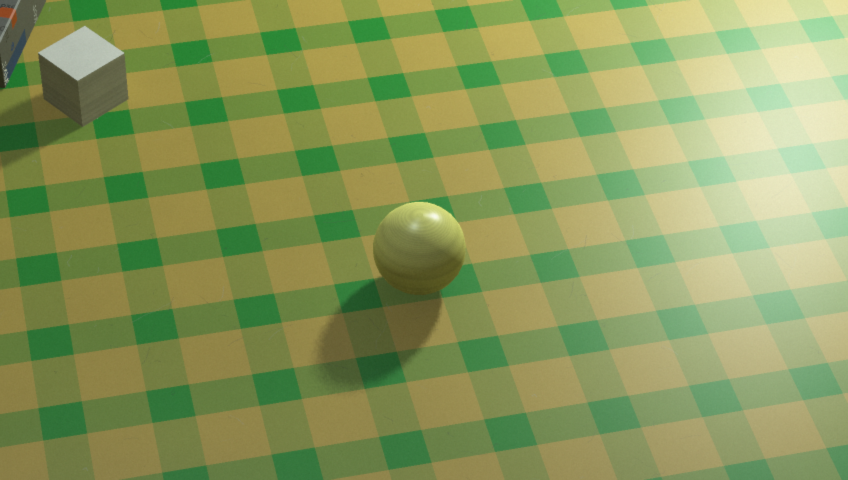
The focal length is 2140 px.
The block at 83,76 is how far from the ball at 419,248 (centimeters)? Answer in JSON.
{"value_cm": 19.1}
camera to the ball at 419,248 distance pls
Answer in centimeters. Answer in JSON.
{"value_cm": 89.8}
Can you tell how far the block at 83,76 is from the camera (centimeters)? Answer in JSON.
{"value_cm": 98.0}
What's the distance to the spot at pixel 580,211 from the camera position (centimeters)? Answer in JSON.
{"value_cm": 96.7}
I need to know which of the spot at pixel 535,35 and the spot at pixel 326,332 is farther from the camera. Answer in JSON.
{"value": "spot at pixel 535,35"}
